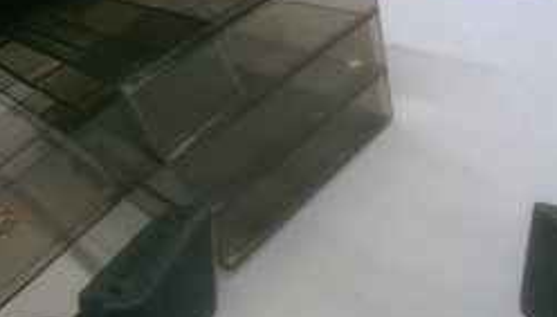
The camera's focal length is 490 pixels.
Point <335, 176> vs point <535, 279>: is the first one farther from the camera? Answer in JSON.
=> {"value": true}
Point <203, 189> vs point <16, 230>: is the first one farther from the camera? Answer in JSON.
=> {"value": true}
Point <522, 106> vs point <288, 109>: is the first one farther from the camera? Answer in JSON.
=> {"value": true}
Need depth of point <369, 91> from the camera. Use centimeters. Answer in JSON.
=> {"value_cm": 26.1}
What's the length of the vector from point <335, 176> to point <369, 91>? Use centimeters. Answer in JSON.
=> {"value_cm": 4.9}
